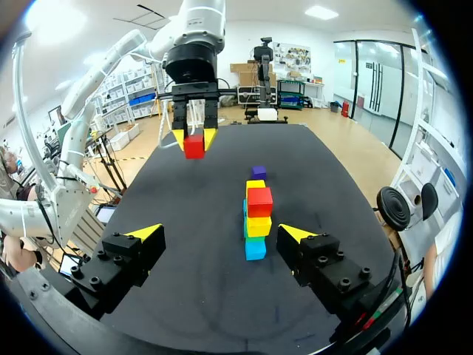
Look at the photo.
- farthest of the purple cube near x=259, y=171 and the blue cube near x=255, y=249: purple cube
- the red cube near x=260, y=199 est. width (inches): 1.2
